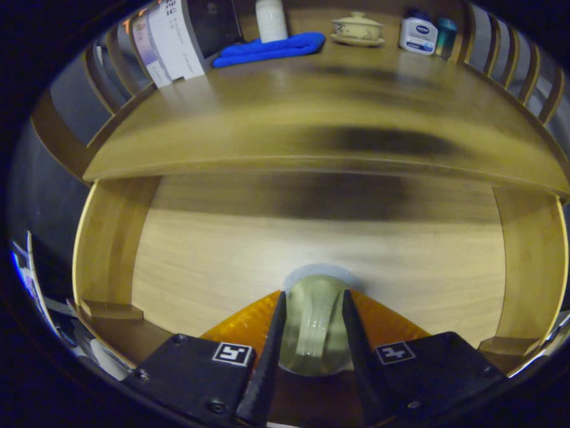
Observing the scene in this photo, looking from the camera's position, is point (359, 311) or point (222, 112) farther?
point (222, 112)

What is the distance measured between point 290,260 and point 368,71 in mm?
228

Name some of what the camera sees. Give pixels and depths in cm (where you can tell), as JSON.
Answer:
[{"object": "saucer", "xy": [358, 41]}, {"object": "teal canister", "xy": [445, 37]}, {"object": "white pump bottle", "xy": [271, 12]}, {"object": "small pale-green ceramic cup", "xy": [314, 327], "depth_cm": 11.1}, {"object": "folded blue cloth", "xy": [272, 48]}, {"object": "open drawer", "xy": [106, 248]}]

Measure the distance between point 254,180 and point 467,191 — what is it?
26.4 cm

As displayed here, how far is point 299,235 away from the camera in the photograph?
205 mm

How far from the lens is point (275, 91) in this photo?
14.2 centimetres

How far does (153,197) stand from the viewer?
0.272 m

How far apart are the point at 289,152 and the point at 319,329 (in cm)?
12.0

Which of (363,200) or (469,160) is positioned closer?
(469,160)

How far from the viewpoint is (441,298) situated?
0.146 metres

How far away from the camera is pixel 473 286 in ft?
0.455

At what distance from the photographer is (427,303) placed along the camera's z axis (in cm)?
14.8

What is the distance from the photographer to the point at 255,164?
11.1 cm

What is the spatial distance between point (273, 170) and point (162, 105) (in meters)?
0.196

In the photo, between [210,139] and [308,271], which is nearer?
[210,139]

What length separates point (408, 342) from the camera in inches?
2.25

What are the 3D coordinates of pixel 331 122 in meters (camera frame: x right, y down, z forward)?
(0.026, -0.064, 0.114)

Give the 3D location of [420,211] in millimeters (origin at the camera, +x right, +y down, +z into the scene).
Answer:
(141, -4, 188)
